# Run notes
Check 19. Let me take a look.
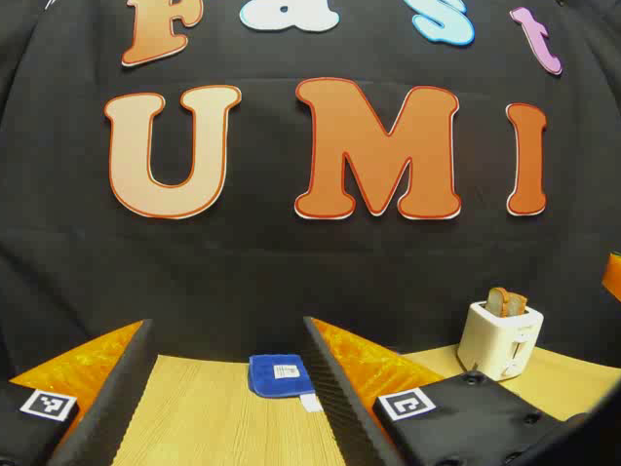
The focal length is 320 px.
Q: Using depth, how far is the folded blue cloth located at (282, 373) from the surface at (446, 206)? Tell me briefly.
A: 51 cm
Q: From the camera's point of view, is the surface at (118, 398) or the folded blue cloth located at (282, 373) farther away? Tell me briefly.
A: The folded blue cloth located at (282, 373), I'd say.
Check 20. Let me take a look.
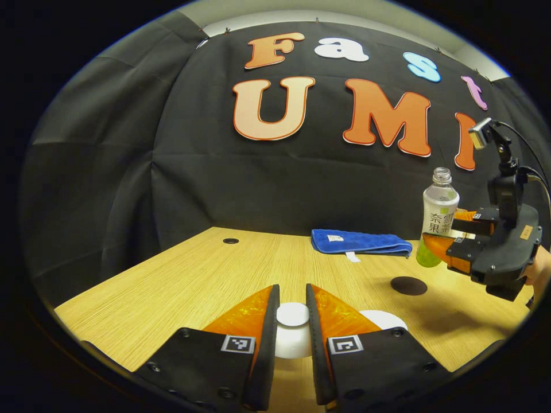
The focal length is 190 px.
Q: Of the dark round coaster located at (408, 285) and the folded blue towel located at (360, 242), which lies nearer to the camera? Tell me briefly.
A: The dark round coaster is in front.
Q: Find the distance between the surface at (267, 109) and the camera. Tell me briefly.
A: The camera is 61 cm from the surface at (267, 109).
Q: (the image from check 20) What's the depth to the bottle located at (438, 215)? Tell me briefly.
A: Estimated at 20 cm.
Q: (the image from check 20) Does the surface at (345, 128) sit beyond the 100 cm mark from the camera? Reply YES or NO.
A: NO
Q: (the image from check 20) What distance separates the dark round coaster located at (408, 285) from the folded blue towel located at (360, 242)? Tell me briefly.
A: Around 26 cm.
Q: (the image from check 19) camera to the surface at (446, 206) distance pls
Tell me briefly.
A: Approximately 62 cm.
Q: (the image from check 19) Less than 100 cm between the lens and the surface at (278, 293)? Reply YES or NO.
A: YES
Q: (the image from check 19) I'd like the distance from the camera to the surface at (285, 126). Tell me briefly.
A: 59 cm, roughly.
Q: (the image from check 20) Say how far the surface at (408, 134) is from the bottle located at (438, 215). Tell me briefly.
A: 50 cm
